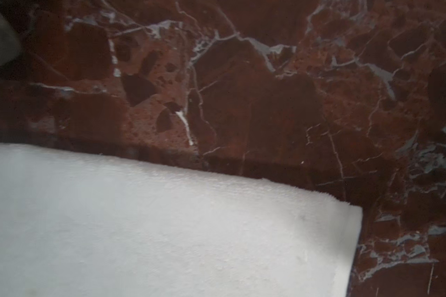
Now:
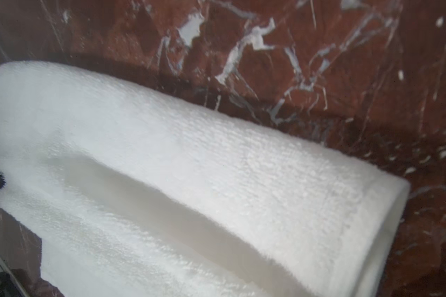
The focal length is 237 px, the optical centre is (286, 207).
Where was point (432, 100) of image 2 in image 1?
out of view
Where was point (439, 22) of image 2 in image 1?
out of view
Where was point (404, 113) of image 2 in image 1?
out of view
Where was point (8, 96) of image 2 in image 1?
out of view
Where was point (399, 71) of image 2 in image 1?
out of view
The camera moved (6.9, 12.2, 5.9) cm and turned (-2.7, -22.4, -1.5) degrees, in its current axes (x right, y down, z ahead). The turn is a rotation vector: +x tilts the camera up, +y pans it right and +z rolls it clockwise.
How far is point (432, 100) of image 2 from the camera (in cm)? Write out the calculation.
Same point in image 1: out of view, so can't triangulate
Depth ≈ 8.7 cm
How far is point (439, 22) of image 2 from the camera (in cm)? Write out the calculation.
Same point in image 1: out of view, so can't triangulate
Depth ≈ 8.4 cm
